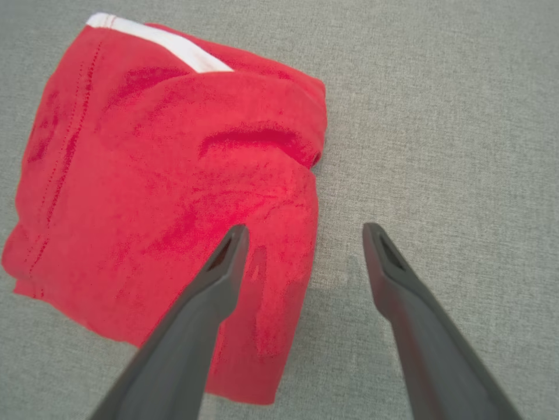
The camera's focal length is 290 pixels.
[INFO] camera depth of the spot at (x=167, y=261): 14.1 cm.
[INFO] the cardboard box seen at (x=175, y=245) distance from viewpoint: Not in view.
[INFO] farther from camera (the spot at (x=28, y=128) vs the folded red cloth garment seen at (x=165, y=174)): The spot at (x=28, y=128).
